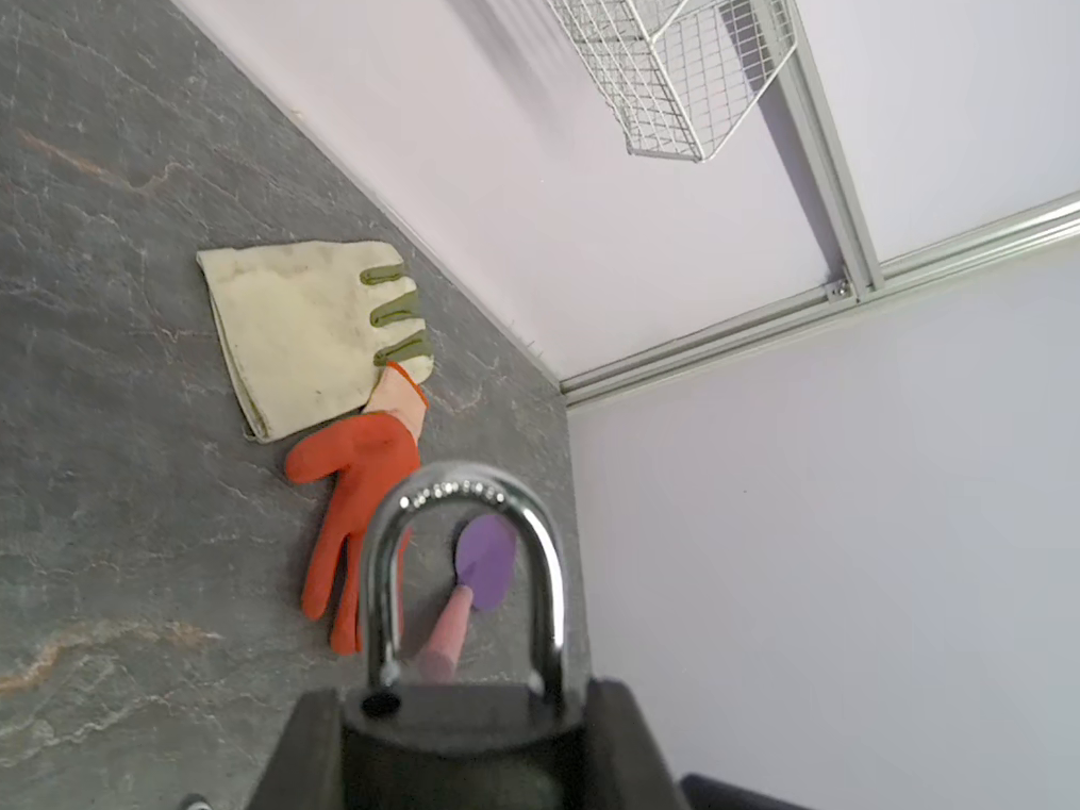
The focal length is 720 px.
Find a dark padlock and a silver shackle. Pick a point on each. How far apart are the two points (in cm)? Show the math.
Dark padlock: pixel (467, 755), depth ≈ 7.8 cm
Silver shackle: pixel (452, 480), depth ≈ 9.0 cm
Offset in the image plane ≈ 2.6 cm
Depth offset = 9.0 - 7.8 = 1.2 cm
Total distance = √(offset in the image plane² + depth offset²) = √(2.6² + 1.2²) = 2.9 cm
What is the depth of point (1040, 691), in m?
0.623
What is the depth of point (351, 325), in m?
0.591
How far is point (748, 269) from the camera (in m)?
0.858
